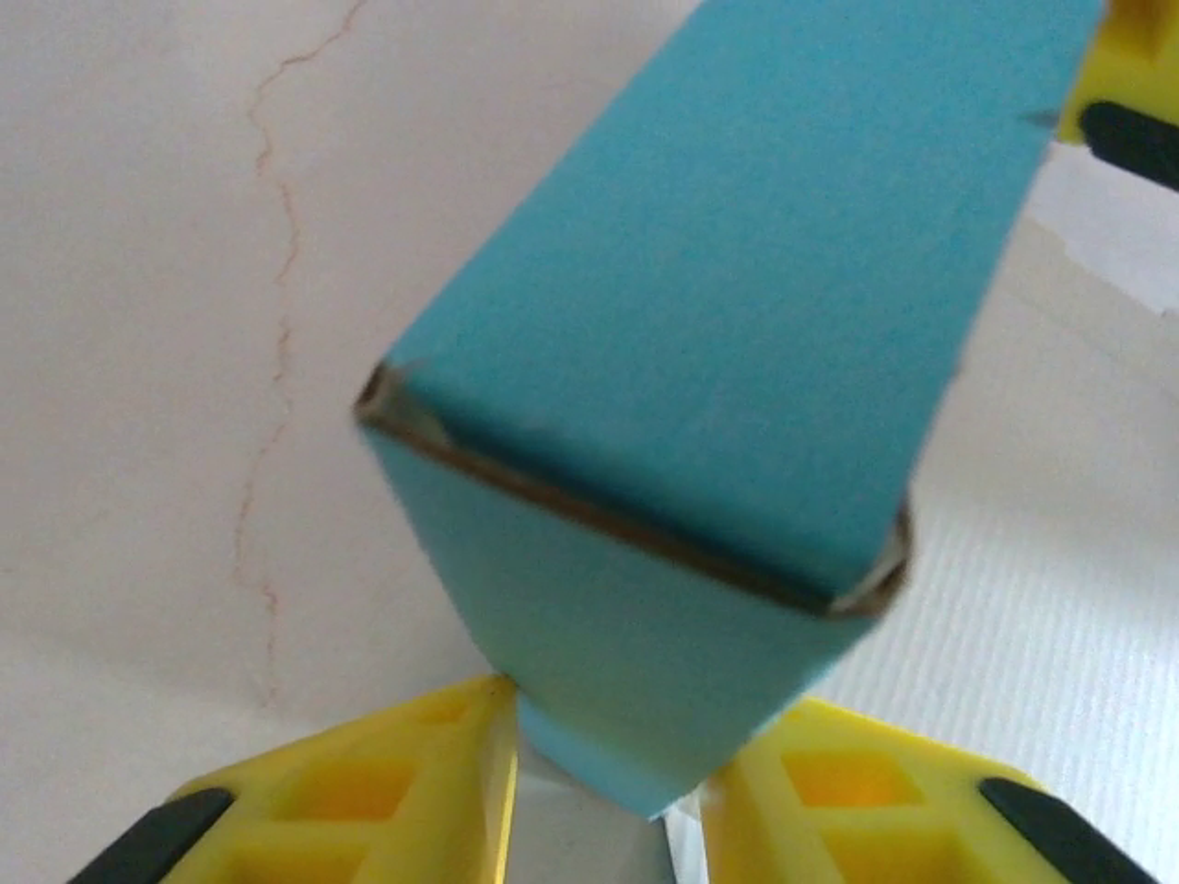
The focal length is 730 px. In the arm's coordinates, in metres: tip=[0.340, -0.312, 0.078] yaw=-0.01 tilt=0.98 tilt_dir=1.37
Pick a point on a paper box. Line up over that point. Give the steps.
Paper box: pixel (737, 314)
Spot straight below the gripper: (602, 710)
Offset right in the picture ≈ -0.011 m, ignoring height (the point only appears right of the landing spot because of the viewpoint)
Offset up in the picture ≈ 0.011 m
Picture right, in the arm's axes = (cos(yaw), sin(yaw)) = (cos(-0.01), sin(-0.01)) = (1.000, -0.010)
Picture up, in the arm's axes = (-sin(yaw), cos(yaw)) = (0.010, 1.000)
Move = offset right × picture right + offset up × picture up = -0.011 × (1.000, -0.010) + 0.011 × (0.010, 1.000) = (-0.011, 0.011) m
Goal = tip + move = (0.340, -0.312) + (-0.011, 0.011) = (0.329, -0.301) m
Length of the move = √((-0.011)² + 0.011²) = 0.016 m
Already lined up (within 0.02 m)? 0.016 < 0.02, so yes
